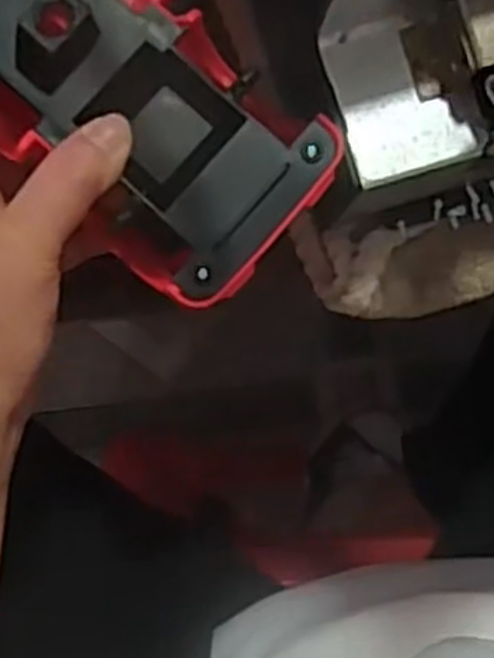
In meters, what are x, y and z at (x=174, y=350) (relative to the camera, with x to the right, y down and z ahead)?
(-0.080, 0.023, 1.071)

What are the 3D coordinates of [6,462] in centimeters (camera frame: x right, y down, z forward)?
(-8.4, 4.7, 33.5)

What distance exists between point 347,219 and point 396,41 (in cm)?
8.5

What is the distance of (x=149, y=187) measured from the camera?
1.088ft

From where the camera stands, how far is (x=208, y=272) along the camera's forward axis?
32.6 cm

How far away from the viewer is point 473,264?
1.335 ft

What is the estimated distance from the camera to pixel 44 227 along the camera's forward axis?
308mm

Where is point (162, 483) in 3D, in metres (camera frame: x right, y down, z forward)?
(-0.076, 0.139, 0.864)

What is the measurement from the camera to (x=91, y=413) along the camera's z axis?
107.3 centimetres

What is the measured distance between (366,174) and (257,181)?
38 mm

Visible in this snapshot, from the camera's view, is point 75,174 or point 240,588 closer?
point 75,174

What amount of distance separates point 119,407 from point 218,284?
78.0cm

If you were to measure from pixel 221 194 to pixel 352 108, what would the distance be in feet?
0.183

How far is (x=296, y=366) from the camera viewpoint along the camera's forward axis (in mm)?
1078

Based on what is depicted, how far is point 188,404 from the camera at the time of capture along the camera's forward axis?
1.090m

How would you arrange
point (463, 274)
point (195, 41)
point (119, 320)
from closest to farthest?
point (195, 41)
point (463, 274)
point (119, 320)

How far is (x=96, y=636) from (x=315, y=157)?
0.250m

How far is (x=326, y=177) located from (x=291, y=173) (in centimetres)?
1.2

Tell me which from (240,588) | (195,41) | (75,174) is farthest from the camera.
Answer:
(240,588)

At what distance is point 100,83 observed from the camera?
12.87 inches

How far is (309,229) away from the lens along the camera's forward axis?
0.412m

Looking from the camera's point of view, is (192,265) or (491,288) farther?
(491,288)

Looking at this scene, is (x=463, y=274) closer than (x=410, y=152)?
No
